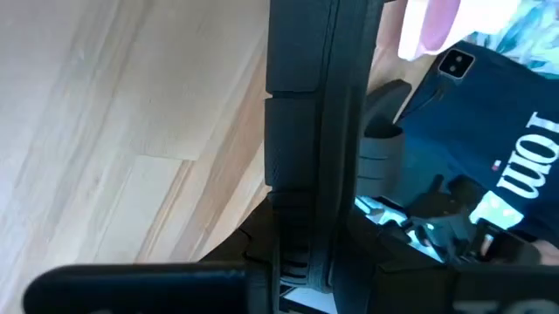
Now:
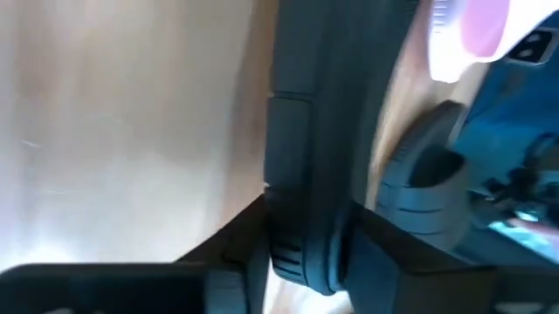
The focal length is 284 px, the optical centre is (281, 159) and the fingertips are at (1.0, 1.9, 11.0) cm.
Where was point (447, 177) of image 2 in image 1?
[390, 137]
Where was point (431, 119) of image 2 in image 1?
[387, 89]
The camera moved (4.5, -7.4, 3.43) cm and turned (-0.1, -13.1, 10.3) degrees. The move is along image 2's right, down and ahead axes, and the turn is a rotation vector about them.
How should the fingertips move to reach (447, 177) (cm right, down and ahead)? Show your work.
In image 1: (390, 137)
Lens distortion: small
With the camera's turn undone = (390, 137) rotated by (0.1, 13.1, -10.3) degrees = (466, 106)
Parallax in y = 106 − 177 = -71 px
Pixels from centre = 106 − 159 = -53 px
Depth = (focal length × move down − pixels from centre × move ahead) / parallax = (284 × (-7.4) − (-53) × 3.43) / (-71) = (-2101.6 − (-181.79)) / (-71) = -1919.81 / (-71) = 27.0 cm
Right of the camera = (x − centre x) × depth / focal length = (447 − 281) × 27.0 / 284 = 15.8 cm
Down from the camera = (y − centre y) × depth / focal length = (177 − 159) × 27.0 / 284 = 1.7 cm
From the fingertips = (right, down, depth) − fingertips = (15.8, 1.7, 27.0) − (1.0, 1.9, 11.0) = (14.8, -0.2, 16.0) cm
Would closing now pinch that exact spot? no
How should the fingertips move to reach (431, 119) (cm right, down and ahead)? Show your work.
In image 1: (387, 89)
Lens distortion: small
With the camera's turn undone = (387, 89) rotated by (0.1, 13.1, -10.3) degrees = (452, 54)
Parallax in y = 54 − 119 = -65 px
Pixels from centre = 54 − 159 = -105 px
Depth = (focal length × move down − pixels from centre × move ahead) / parallax = (284 × (-7.4) − (-105) × 3.43) / (-65) = (-2101.6 − (-360.15)) / (-65) = -1741.45 / (-65) = 26.8 cm
Right of the camera ≈ 14.3 cm
Down from the camera ≈ -3.9 cm
From the fingertips = (right, down, depth) − fingertips = (14.3, -3.9, 26.8) − (1.0, 1.9, 11.0) = (13.3, -5.8, 15.8) cm
Would closing now pinch that exact spot? no
